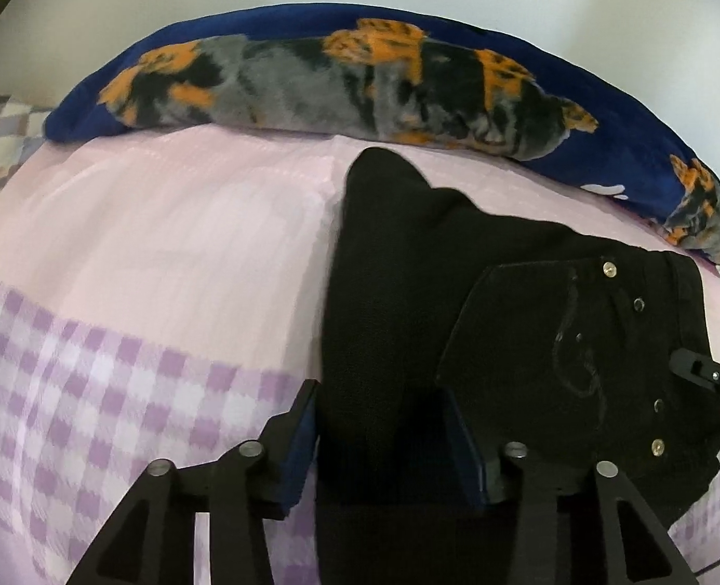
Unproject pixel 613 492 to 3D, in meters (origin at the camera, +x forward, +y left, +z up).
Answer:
(0.046, -0.060, -0.048)

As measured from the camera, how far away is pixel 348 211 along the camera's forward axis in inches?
5.54

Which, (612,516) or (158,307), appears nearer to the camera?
(612,516)

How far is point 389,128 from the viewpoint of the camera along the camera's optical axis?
23.0 centimetres

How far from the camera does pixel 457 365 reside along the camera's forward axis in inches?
4.78

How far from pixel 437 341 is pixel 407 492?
0.060 metres

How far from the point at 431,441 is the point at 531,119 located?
0.251m

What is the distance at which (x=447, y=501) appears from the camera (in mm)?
90

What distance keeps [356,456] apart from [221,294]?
98 millimetres

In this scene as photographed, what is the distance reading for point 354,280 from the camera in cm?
12.1

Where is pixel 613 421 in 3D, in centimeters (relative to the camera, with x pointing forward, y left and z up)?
(11.0, -12.3, -6.2)

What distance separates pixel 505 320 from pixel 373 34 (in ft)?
0.715

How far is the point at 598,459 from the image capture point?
0.330 feet

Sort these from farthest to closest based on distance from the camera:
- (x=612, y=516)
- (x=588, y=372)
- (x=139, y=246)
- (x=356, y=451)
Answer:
(x=139, y=246) > (x=588, y=372) > (x=356, y=451) > (x=612, y=516)

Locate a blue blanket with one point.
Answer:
[287, 26]

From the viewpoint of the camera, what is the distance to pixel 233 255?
0.158 metres

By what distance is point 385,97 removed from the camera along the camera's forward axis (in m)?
0.208

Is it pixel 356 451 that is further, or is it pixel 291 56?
pixel 291 56

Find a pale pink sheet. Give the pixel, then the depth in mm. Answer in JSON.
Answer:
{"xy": [172, 223], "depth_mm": 162}
